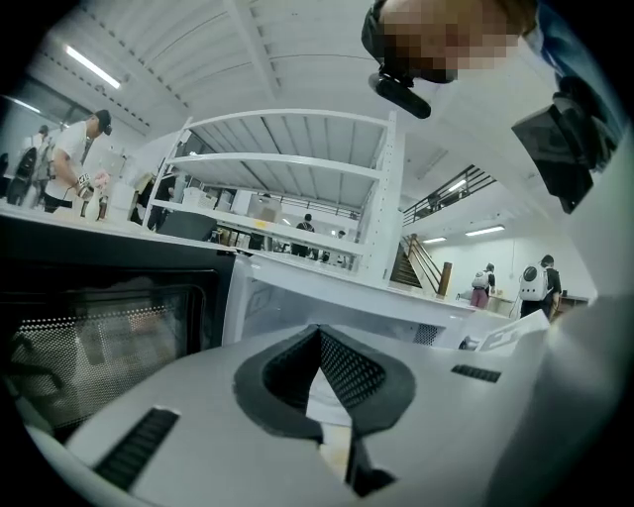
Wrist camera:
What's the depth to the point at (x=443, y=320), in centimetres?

Depth: 14.9 centimetres.

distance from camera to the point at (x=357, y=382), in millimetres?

66 millimetres.

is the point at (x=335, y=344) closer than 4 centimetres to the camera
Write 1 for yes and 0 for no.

0

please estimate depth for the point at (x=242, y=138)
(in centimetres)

It's roughly 115.2 centimetres from the lens.

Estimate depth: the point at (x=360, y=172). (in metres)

Approximately 0.722 metres.

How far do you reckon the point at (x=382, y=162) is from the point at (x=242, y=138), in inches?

~52.2 inches

